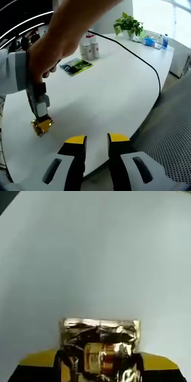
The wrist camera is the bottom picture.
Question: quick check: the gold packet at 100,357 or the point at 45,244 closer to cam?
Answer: The gold packet at 100,357 is nearer the lens.

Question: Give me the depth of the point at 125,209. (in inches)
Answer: Close to 7.3 in.

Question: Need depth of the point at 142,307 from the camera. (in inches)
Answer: That's 5.5 in.

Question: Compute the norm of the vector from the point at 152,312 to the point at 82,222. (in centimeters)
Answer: I'd say 12.0 cm.

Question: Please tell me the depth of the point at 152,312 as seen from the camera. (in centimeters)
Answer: About 13.6 cm.

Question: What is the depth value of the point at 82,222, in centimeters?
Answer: That's 17.6 cm.

